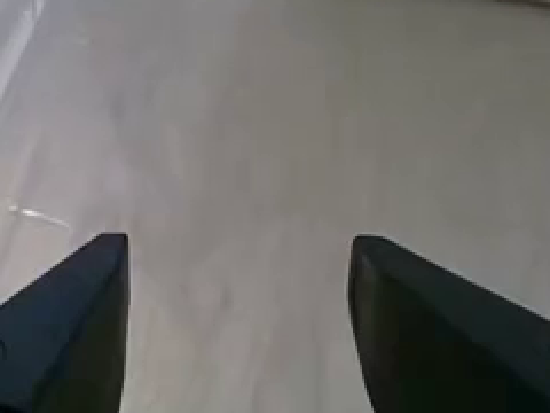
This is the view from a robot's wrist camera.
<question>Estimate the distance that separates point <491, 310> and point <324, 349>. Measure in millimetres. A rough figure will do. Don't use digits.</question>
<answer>One hundred seventy-four millimetres.</answer>
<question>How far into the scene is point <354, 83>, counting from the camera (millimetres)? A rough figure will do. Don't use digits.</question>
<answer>Three hundred forty-three millimetres.</answer>
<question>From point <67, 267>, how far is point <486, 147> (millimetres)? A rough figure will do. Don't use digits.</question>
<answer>Two hundred seventy-nine millimetres.</answer>
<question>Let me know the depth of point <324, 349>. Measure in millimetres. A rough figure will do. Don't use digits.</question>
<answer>Two hundred fifty-three millimetres.</answer>
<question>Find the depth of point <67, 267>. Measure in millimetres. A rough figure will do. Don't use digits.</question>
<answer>Eighty-nine millimetres.</answer>
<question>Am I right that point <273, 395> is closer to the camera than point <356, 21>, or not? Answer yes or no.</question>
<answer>Yes.</answer>
